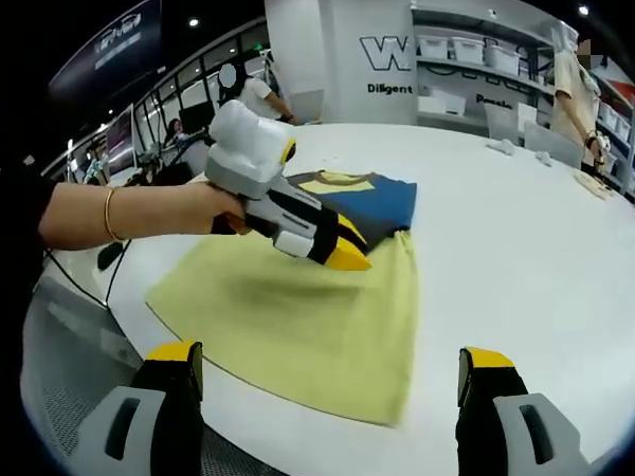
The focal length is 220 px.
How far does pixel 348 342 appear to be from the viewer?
0.190 meters

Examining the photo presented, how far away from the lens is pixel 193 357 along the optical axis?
0.082 m

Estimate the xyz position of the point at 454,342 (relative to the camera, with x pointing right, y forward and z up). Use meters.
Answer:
(0.129, 0.166, -0.098)

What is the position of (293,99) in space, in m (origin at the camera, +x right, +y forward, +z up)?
(-0.264, 2.032, 1.461)

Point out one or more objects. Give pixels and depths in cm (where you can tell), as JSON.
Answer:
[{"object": "template", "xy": [314, 319], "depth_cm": 21.6}, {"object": "gold bracelet", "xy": [106, 215]}]

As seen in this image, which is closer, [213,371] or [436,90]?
[213,371]

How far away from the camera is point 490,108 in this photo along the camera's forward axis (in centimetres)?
114.1

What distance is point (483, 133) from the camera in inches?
68.60

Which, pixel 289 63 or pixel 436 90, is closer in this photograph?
pixel 436 90

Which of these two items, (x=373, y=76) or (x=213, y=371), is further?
(x=373, y=76)

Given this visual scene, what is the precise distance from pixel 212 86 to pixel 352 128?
399.9cm

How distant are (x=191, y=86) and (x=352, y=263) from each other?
17.120ft

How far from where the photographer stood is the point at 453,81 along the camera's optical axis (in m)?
1.680

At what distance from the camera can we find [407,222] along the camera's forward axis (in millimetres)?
297

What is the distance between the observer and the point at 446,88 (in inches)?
69.68

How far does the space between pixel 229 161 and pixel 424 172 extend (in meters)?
0.443

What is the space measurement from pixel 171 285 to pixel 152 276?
70 millimetres

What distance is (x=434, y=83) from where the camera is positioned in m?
1.791
